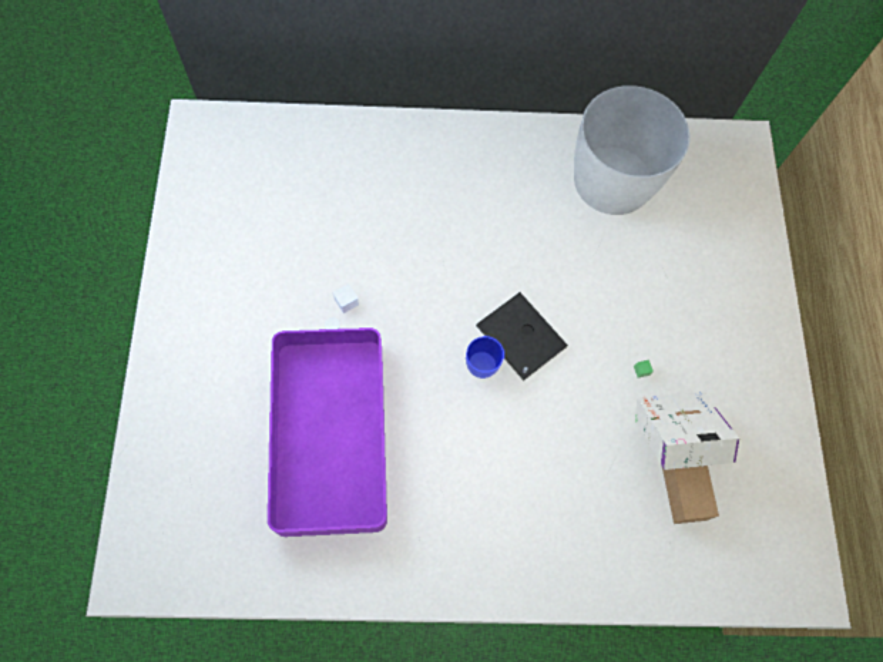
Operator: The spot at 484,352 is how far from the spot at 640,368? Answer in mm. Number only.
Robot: 222
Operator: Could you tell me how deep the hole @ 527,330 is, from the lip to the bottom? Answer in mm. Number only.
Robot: 6
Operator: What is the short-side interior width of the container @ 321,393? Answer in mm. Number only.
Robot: 143
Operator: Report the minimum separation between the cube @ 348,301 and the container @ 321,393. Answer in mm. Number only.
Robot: 44
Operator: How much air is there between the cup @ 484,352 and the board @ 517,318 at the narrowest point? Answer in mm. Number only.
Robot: 10
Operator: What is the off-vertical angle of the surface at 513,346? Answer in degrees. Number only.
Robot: 90
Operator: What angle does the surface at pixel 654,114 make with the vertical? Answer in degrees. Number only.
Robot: 4
